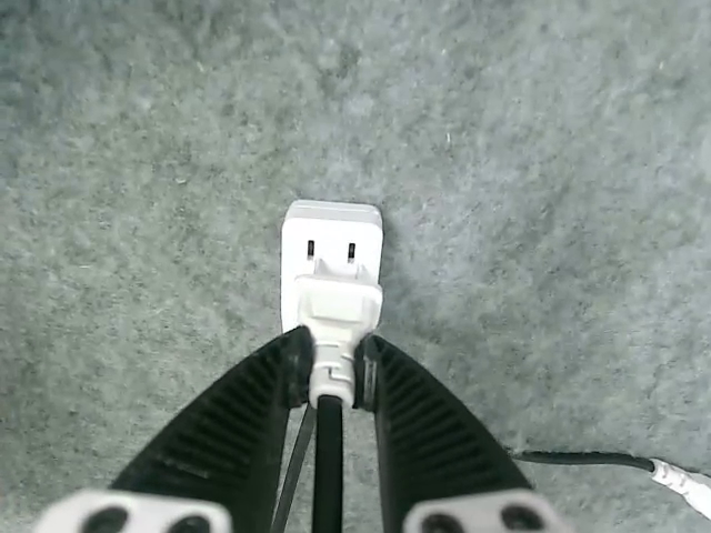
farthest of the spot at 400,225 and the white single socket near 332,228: The spot at 400,225.
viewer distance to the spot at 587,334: 179 mm.
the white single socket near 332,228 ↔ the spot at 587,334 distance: 103 mm.
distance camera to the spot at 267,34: 137 mm.
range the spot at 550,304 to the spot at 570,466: 81 mm.
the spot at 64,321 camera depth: 181 mm.
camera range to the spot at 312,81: 142 mm.
